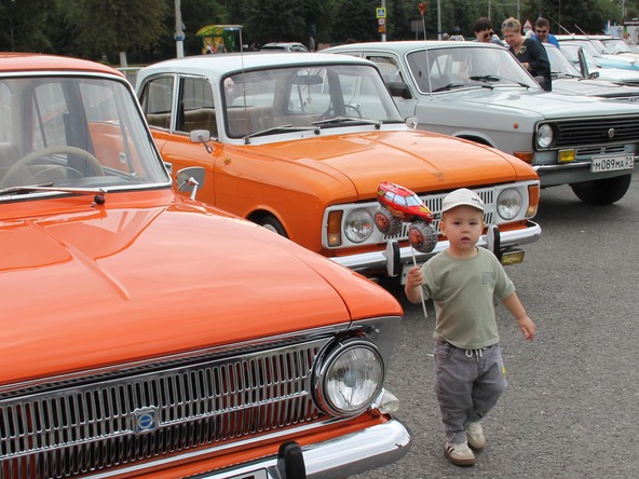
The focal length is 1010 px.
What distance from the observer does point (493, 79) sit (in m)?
10.8

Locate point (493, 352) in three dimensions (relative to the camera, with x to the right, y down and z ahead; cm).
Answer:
(74, 48, 430)

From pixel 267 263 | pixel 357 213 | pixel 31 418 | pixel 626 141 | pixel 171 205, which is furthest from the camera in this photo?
pixel 626 141

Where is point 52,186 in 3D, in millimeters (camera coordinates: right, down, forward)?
(-1084, -217, 4072)

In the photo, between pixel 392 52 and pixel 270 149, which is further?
pixel 392 52

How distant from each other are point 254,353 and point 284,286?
0.94 ft

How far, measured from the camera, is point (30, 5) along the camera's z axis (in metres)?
69.4

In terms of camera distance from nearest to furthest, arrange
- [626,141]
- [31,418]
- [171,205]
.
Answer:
[31,418]
[171,205]
[626,141]

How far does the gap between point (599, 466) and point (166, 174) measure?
226cm

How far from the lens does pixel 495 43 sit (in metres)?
11.4

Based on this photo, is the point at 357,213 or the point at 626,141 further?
the point at 626,141

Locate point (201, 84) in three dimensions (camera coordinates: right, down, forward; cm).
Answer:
(-88, -116, 754)

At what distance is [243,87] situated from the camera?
737cm

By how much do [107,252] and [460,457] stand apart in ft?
6.10

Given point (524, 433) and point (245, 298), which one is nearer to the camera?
point (245, 298)

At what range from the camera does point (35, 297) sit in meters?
2.95

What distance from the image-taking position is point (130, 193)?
4.22 m

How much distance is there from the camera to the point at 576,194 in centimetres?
1138

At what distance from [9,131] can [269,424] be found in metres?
1.88

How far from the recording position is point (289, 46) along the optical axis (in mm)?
10176

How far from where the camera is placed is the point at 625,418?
4.87 metres

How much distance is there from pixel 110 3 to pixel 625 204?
73414mm

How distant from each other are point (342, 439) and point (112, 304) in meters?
0.84
